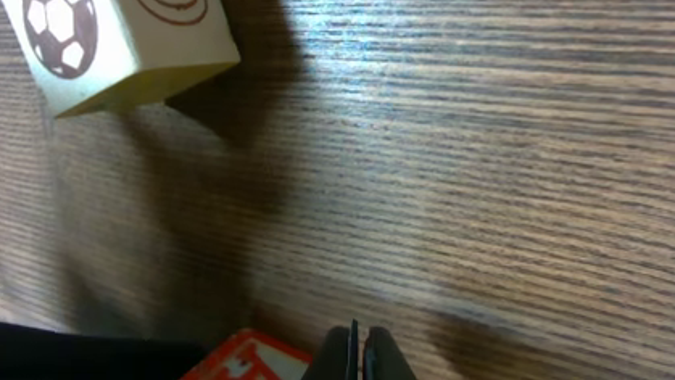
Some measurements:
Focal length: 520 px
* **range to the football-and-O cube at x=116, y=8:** 3.6 inches.
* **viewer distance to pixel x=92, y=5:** 3.6 inches.
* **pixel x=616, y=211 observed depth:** 3.5 inches.
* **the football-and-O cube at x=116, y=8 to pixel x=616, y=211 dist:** 3.7 inches.
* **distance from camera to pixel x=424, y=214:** 4.2 inches.
